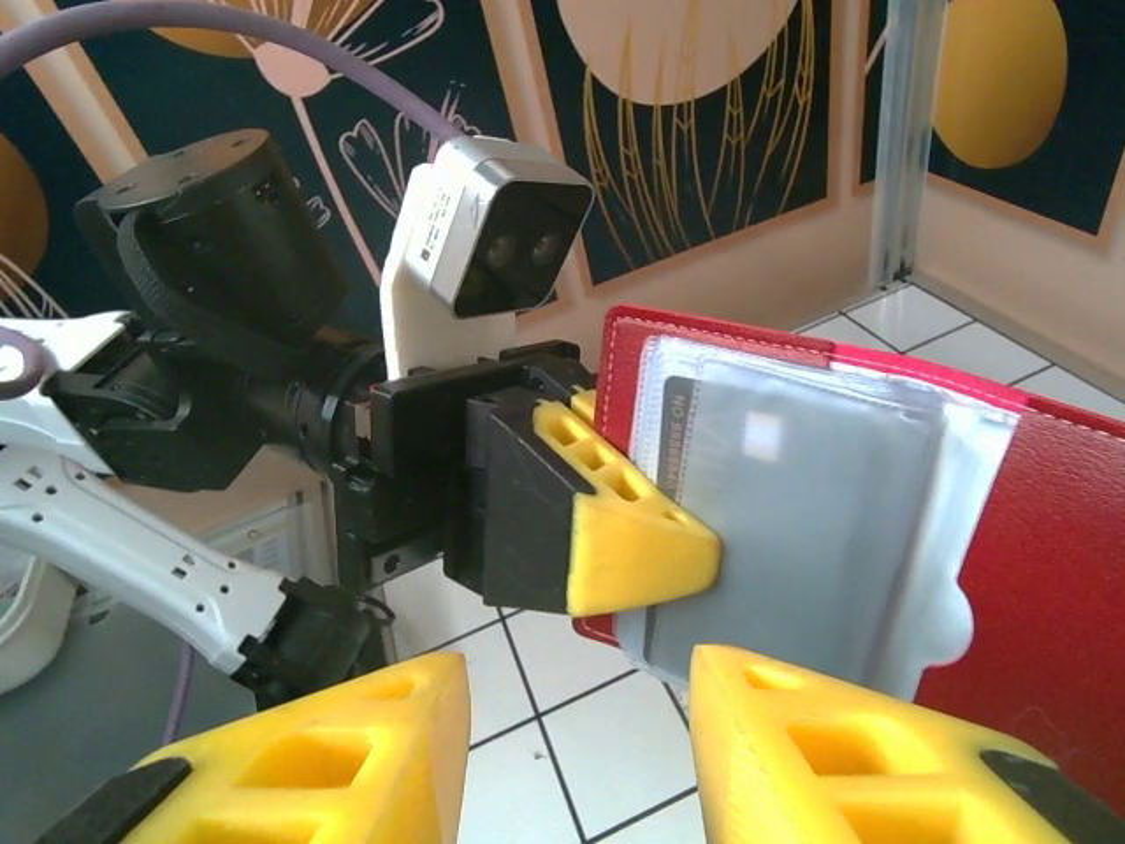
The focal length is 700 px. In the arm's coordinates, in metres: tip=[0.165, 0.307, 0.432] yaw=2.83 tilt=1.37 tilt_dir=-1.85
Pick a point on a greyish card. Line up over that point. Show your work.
Greyish card: at (774, 466)
Spot straight below the gripper: below the picture
Gap right in the picture ≈ 0.041 m
Gap up in the picture ≈ 0.068 m
Picture right, in the arm's axes = (cos(yaw), sin(yaw)) = (cos(2.83), sin(2.83)) = (-0.952, 0.307)
Picture up, in the arm's axes = (-sin(yaw), cos(yaw)) = (-0.307, -0.952)
Move = gap right × picture right + gap up × picture up = 0.041 × (-0.952, 0.307) + 0.068 × (-0.307, -0.952) = (-0.060, -0.052) m
Goal = tip + move = (0.165, 0.307) + (-0.060, -0.052) = (0.105, 0.255) m
Length of the move = √((-0.060)² + (-0.052)²) = 0.079 m
Lined up to begin with (within 0.02 m)? 0.079 ≥ 0.02, so no
